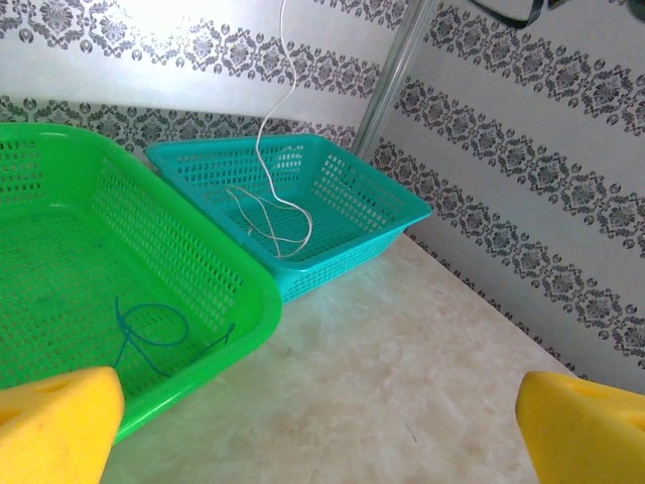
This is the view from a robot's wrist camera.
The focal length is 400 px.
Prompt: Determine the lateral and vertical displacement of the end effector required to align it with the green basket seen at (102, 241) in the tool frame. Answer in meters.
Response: left: 0.252, down: 0.126

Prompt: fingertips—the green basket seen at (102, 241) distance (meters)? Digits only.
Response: 0.444

